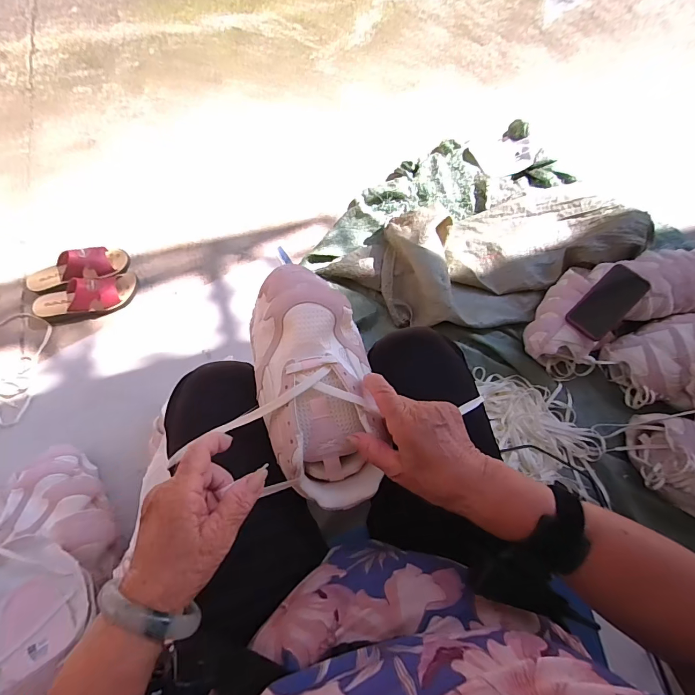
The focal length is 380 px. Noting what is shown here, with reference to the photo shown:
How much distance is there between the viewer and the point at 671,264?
0.83m

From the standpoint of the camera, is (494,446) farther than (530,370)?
No

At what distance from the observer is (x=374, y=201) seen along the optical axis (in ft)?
3.47

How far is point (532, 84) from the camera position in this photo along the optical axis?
1.30 metres

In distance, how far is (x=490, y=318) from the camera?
2.935ft

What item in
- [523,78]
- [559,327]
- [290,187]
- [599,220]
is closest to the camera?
[559,327]

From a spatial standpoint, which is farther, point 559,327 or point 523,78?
point 523,78

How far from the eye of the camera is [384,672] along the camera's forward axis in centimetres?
22.3

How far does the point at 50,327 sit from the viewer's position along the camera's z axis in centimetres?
88.6

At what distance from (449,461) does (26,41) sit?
76.90 inches

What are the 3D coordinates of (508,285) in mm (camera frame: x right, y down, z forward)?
(396, -152, 939)

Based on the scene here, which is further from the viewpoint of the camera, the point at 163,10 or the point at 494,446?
the point at 163,10

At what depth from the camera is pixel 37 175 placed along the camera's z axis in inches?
42.35

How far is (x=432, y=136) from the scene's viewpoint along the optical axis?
1195mm

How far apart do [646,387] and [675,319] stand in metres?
0.18

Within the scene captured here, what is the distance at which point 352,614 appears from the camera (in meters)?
0.29

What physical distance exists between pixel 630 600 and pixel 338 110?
1.42 m

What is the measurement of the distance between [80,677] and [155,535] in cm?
7.6

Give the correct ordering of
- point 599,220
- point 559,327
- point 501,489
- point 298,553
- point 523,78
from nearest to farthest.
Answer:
1. point 501,489
2. point 298,553
3. point 559,327
4. point 599,220
5. point 523,78

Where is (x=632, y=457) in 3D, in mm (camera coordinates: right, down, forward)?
(585, 226, 783)

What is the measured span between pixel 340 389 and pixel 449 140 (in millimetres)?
1105

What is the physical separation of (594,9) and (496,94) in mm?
706

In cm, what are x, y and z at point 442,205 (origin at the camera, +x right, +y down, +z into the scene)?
(25.3, -37.9, 102.1)
